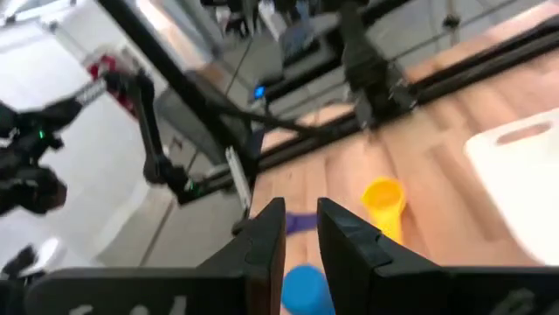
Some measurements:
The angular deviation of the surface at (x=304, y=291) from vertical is 85°.
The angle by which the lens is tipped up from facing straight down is 58°.
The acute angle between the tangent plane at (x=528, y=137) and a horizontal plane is 79°.
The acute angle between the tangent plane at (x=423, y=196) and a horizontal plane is 0°.
